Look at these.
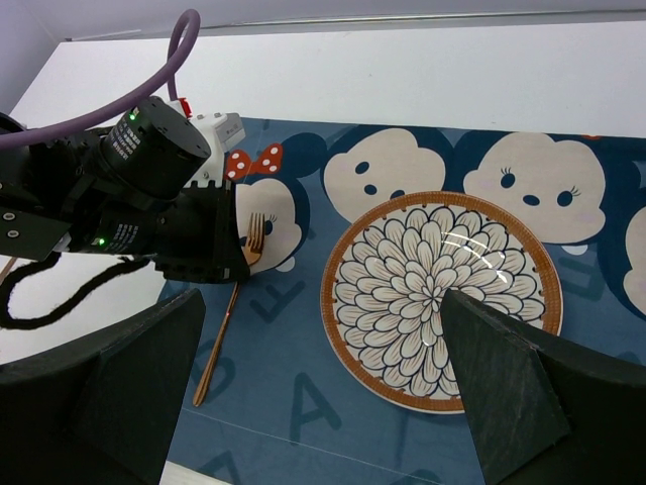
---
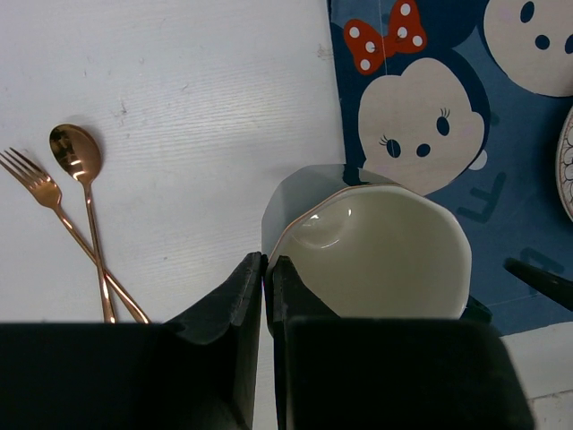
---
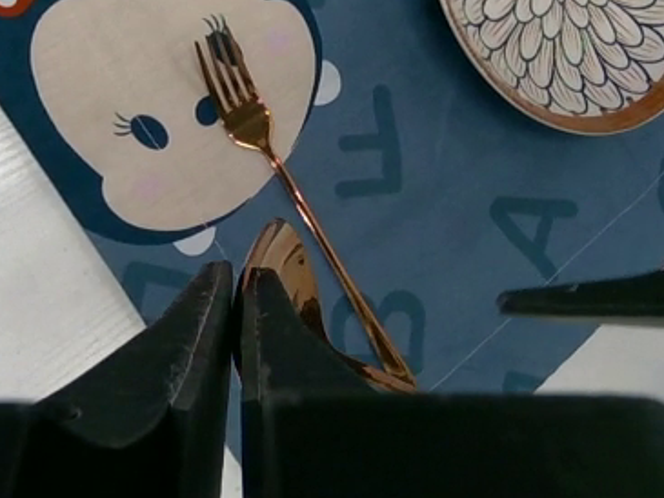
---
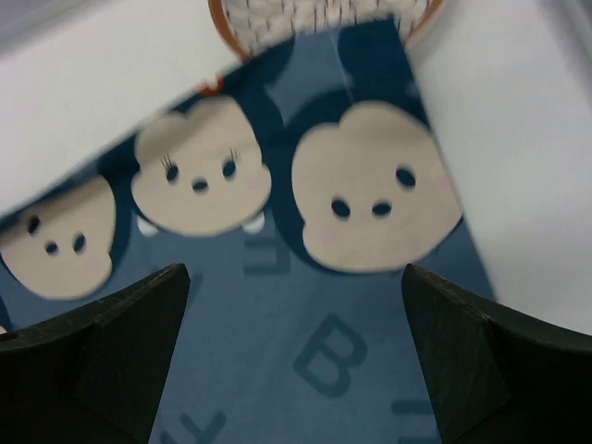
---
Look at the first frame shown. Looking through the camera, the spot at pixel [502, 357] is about 9.7 centimetres away.
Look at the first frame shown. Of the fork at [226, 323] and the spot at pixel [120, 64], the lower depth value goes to the fork at [226, 323].
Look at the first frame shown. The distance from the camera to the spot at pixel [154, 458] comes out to 10.8 centimetres.
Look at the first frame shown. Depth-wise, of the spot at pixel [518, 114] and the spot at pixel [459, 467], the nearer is the spot at pixel [459, 467].
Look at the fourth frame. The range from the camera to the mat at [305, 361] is 28.8 centimetres.
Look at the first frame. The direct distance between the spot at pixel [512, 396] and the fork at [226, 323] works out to 36.3 centimetres.
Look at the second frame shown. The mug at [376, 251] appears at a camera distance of 20.2 centimetres.
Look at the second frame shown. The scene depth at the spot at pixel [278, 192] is 33.0 centimetres.
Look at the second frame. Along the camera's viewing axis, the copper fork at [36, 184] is 31.9 centimetres out.
